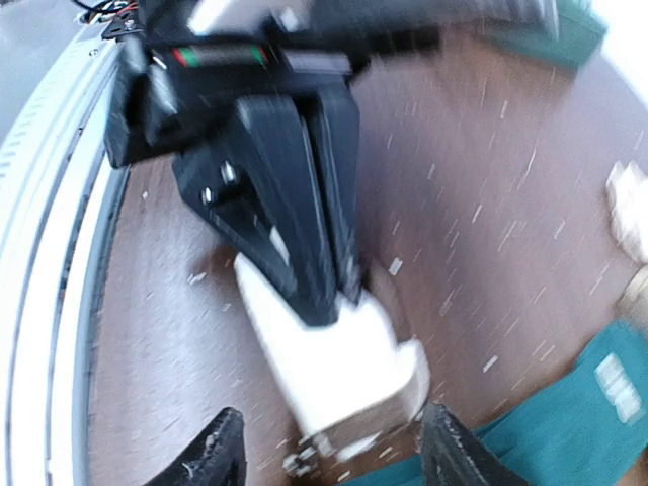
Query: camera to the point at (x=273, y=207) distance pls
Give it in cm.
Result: Its depth is about 10.6 cm.
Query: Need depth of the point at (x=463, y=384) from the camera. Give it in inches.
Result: About 5.9 in from the camera.
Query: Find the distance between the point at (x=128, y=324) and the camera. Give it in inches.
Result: Its depth is about 5.7 in.
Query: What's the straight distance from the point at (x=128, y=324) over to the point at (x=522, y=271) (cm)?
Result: roughly 21.9 cm
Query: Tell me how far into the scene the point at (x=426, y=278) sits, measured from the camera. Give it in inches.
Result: It's about 6.9 in away.
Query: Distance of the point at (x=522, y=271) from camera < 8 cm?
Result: no
